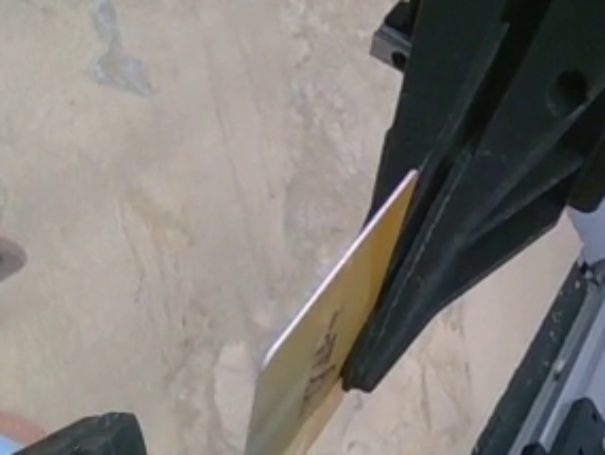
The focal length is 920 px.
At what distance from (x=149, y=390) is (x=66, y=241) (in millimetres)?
60

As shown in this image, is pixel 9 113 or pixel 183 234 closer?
pixel 9 113

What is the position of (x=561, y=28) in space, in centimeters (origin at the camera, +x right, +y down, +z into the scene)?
(5.3, -4.0, 18.3)

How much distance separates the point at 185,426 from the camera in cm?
34.1

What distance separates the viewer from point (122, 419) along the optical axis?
5.76 inches

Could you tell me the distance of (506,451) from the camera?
0.50m

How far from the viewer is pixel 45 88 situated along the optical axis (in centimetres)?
35.4

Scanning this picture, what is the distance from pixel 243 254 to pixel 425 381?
0.431 ft

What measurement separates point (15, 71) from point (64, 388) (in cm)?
11.6

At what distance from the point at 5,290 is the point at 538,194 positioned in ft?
0.59

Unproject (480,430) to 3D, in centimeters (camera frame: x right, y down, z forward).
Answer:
(9.9, 11.1, 48.9)

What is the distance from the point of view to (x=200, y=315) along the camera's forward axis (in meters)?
0.37

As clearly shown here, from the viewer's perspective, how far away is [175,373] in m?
0.35

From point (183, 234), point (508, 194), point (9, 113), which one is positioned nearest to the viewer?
point (508, 194)

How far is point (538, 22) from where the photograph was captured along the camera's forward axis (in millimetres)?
193

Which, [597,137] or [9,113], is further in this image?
[9,113]

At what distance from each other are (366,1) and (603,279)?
303 millimetres

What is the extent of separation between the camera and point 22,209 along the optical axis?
32.6cm

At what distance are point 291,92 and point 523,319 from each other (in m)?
0.22

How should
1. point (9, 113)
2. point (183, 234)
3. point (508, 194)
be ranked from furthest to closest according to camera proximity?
1. point (183, 234)
2. point (9, 113)
3. point (508, 194)

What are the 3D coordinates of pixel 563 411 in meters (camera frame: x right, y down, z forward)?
(0.167, 0.117, 0.563)

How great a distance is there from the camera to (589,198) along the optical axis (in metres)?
0.24
